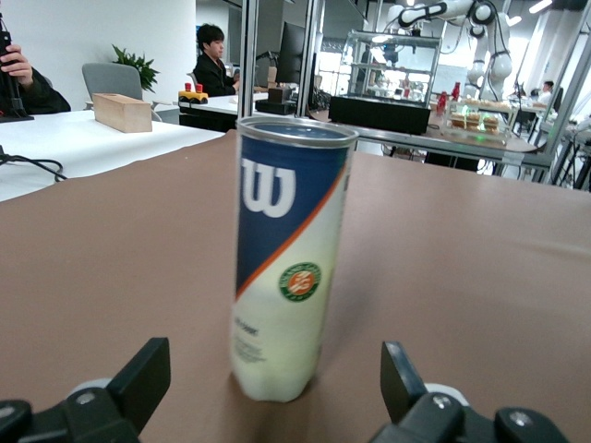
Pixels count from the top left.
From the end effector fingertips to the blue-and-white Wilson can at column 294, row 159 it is 105 mm.
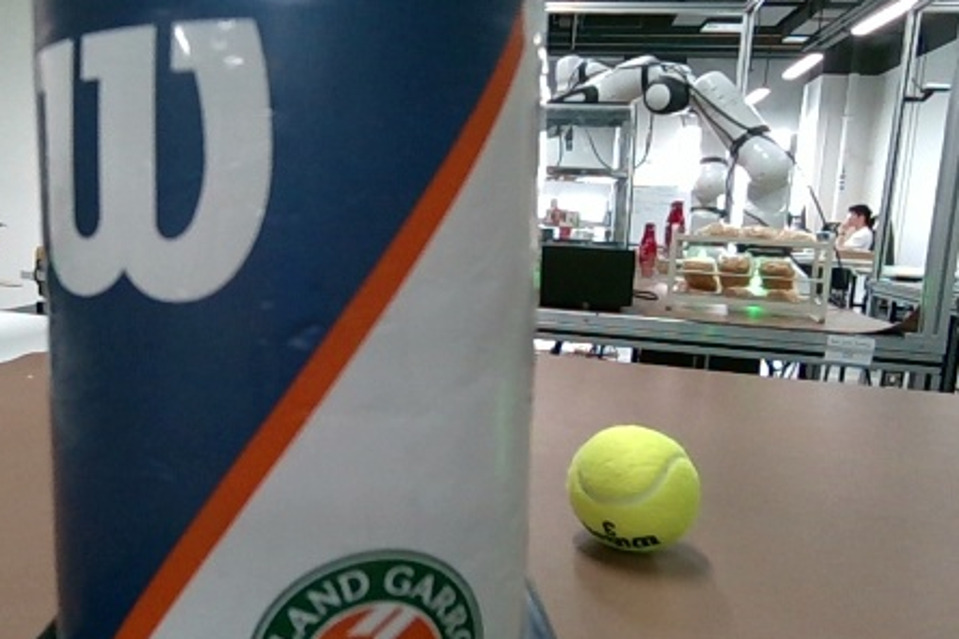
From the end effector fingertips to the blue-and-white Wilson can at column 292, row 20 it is 122 mm.
